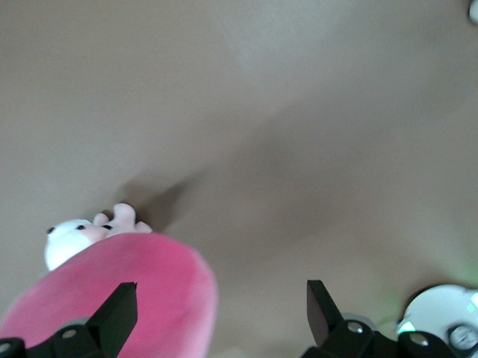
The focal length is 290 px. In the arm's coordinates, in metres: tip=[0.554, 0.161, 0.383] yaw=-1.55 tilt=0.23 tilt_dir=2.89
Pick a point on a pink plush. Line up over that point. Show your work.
Pink plush: pixel (176, 291)
Going straight down, the gripper lands at: (245, 142)
Error right in the image ≈ -0.031 m
Error up in the image ≈ -0.019 m
Image right, in the arm's axes = (cos(yaw), sin(yaw)) = (cos(-1.55), sin(-1.55)) = (0.021, -1.000)
Image up, in the arm's axes = (-sin(yaw), cos(yaw)) = (1.000, 0.021)
Move = error right × image right + error up × image up = -0.031 × (0.021, -1.000) + (-0.019) × (1.000, 0.021) = (-0.020, 0.031) m
New position = tip + move = (0.554, 0.161) + (-0.020, 0.031) = (0.534, 0.192) m
Length of the move = √((-0.020)² + 0.031²) = 0.037 m
Lined up already (within 0.02 m)? 0.037 ≥ 0.02, so no
